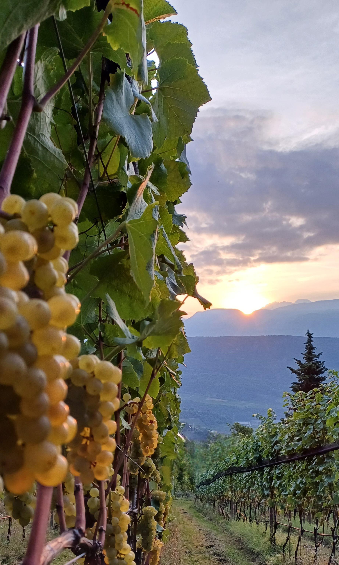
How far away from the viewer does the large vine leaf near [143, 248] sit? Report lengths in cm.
roughly 58.4 centimetres

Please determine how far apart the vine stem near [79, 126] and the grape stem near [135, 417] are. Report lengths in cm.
roughly 41.2 centimetres

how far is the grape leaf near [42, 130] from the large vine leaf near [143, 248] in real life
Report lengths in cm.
roughly 16.1 centimetres

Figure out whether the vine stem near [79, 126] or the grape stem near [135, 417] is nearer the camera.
the vine stem

